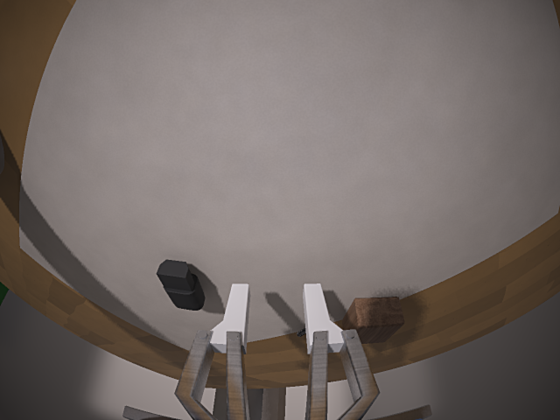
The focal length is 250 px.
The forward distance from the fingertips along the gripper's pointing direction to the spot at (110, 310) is 0.05 metres.
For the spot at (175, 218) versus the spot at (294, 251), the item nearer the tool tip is the spot at (294, 251).
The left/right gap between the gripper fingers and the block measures 0.07 metres to the right.
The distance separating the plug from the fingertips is 0.06 metres.
